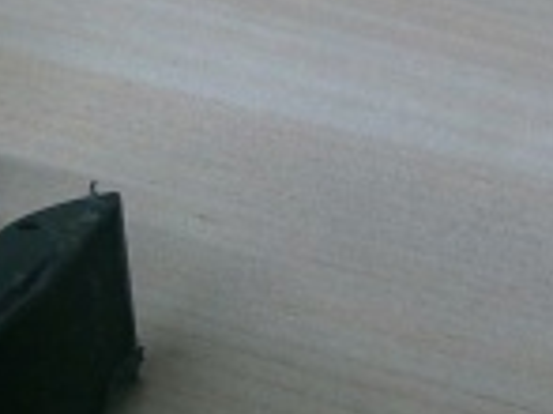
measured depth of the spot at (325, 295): 107 millimeters.
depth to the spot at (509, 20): 121 millimeters.
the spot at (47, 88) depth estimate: 127 millimeters.
